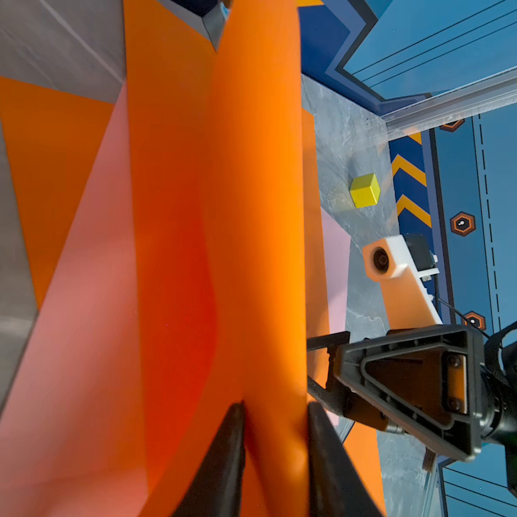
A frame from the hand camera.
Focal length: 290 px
Where does the orange sheet at (55, 123) sit relative to the end effector, in its frame, along all three axes?
9.8 cm left, 7.9 cm up and 7.6 cm forward from the fingertips.
Is the small yellow cube beyond where the jaws end up after a 18 cm advance along their pointing direction?
Yes.
Estimate how far the small yellow cube sits to the left or right of the gripper tips.
Just about 11.6 cm right.
